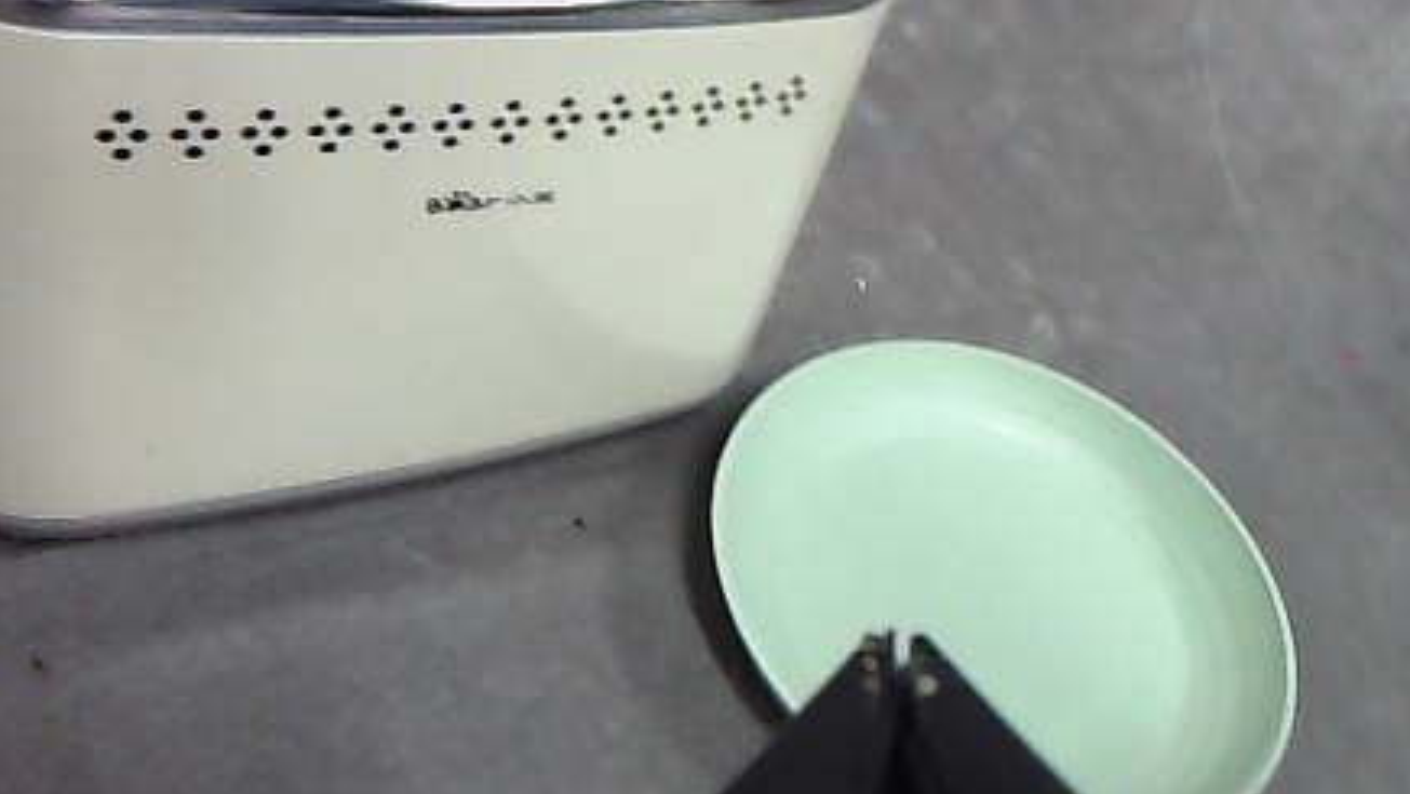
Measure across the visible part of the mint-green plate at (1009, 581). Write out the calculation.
Physical size ≈ 20.8 cm
Edges: (716, 462), (1296, 686)
Apparent size = √((1296 - 716)² + (686 - 462)²) = 622 px
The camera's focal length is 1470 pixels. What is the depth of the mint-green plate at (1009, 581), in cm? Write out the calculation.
Depth = focal length · physical size / apparent size = 1470 · 20.8 / 622 = 49.2 cm
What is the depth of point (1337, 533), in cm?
57.3
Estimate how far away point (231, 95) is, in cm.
30.5
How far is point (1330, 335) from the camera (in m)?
0.668
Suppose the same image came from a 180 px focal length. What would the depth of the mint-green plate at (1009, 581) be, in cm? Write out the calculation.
Depth = focal length · physical size / apparent size = 180 · 20.8 / 622 = 6.0 cm
